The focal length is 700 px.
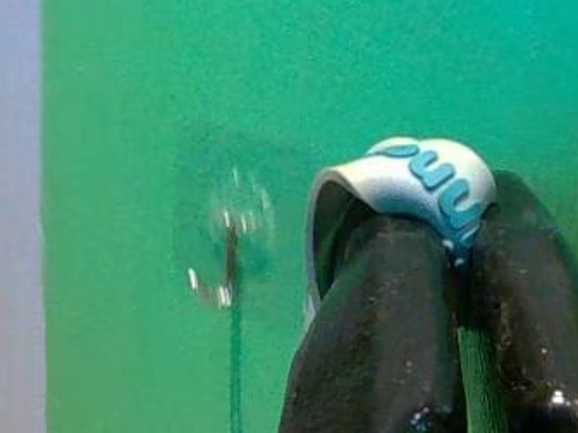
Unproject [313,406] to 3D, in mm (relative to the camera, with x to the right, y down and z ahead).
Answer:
(2, 17, 64)

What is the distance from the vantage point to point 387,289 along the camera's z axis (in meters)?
0.069

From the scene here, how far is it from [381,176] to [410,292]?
19 millimetres

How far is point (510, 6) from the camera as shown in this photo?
13.5 cm

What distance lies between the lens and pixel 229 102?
0.193 m

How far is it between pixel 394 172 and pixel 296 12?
0.101 m

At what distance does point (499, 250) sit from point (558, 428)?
0.81 inches

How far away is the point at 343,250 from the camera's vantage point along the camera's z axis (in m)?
0.085

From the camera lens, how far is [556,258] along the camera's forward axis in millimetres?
71

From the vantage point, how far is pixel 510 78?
0.449ft

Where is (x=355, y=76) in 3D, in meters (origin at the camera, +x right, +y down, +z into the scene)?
(0.016, -0.033, 0.165)

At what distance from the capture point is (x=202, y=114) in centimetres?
20.1

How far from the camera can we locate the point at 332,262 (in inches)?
3.61

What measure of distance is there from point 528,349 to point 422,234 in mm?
20

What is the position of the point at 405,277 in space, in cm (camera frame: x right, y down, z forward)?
(1.2, 0.6, 7.1)

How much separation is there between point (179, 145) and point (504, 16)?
0.348 ft

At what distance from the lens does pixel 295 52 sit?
0.176 metres
